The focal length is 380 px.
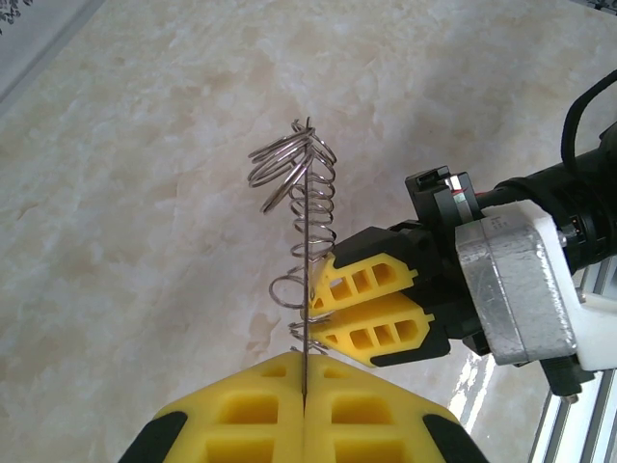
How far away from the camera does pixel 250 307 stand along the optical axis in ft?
1.303

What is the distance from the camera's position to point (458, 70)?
48.8cm

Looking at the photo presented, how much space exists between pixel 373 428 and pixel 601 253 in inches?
7.55

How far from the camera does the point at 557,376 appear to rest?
0.118 meters

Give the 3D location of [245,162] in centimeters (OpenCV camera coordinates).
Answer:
(-6.7, -8.6, 45.1)

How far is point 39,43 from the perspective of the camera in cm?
51.4

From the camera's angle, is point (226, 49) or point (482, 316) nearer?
point (482, 316)

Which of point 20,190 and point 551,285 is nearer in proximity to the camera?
point 551,285

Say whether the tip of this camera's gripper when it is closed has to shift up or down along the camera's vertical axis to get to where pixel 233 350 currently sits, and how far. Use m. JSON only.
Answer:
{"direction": "down", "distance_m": 0.083}

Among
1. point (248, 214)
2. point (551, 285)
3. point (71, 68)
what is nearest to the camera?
point (551, 285)

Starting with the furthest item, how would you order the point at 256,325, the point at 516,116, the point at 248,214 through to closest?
the point at 516,116 → the point at 248,214 → the point at 256,325

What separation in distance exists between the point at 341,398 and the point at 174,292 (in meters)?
0.363

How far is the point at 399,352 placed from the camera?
0.187m

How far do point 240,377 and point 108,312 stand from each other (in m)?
0.378

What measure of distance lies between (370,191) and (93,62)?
1.339 feet

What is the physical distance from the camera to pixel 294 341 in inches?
15.17

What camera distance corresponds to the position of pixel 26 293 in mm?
406

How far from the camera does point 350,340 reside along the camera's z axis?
0.192 m

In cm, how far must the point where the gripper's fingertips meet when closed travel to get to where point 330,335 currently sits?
10.7

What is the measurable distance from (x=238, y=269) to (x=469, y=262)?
0.319 m

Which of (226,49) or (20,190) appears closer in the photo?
(20,190)

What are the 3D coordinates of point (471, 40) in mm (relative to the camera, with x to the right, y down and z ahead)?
(228, -259, 503)

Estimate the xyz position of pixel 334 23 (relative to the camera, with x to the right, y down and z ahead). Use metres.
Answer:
(0.044, -0.289, 0.516)

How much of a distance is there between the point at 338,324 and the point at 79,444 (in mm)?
323

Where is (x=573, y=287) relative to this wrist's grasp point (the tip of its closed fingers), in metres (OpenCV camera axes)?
(0.078, -0.019, 0.015)

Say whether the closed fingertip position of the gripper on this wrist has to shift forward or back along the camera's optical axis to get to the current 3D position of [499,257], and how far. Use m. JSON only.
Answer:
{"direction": "forward", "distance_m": 0.018}

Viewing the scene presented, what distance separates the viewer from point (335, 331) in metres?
0.193
